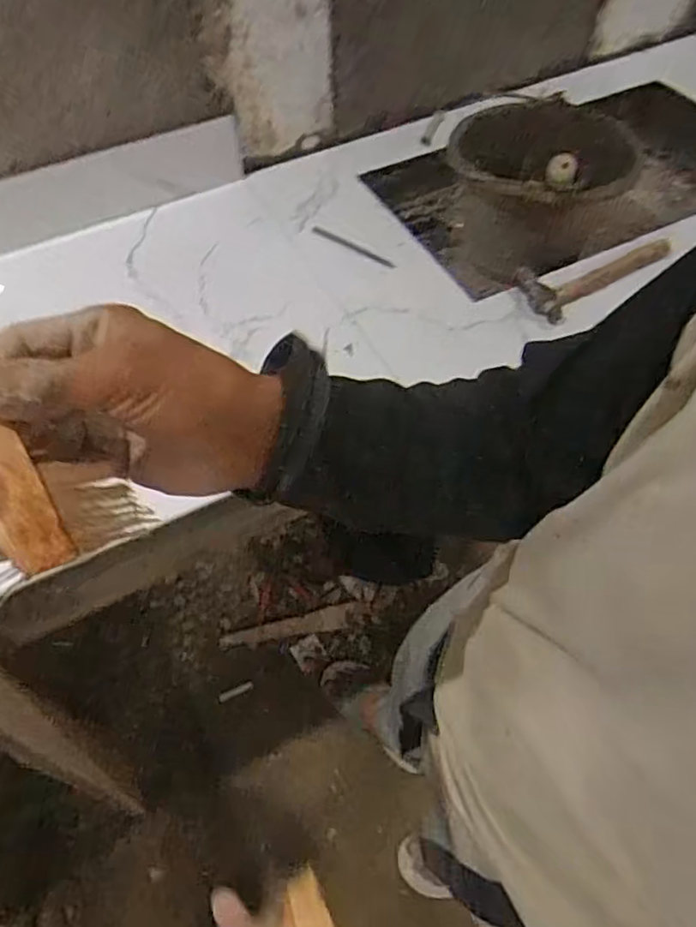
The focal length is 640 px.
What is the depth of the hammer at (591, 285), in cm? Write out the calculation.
Edges: (513, 286), (671, 251)
Physical size across the line of sight: about 23.6 cm
Size in the image = sqrt((671 - 513)^2 + (286 - 251)^2) = 162 px
Distance from the camera = focal length * physical size / size in the image = 640 * 23.6 / 162 = 93.2 cm
